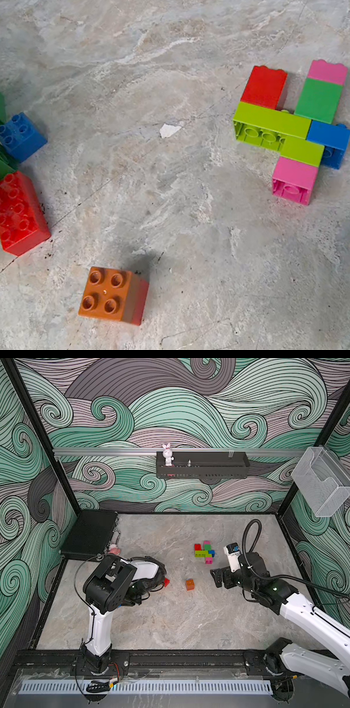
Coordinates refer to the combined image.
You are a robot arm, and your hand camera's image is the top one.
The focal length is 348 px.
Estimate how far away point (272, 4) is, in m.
0.395
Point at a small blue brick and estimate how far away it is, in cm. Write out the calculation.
Position in the image: (22, 136)
Edge pixels: (6, 123), (32, 154)
Size in pixels = sqrt((32 - 6)^2 + (154 - 123)^2) = 40 px
Actual size: about 3.7 cm
Depth = focal length * actual size / size in pixels = 348 * 3.7 / 40 = 32.2 cm
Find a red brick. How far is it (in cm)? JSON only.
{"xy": [16, 212], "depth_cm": 29.4}
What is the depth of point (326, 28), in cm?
37.4
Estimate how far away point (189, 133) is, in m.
0.334
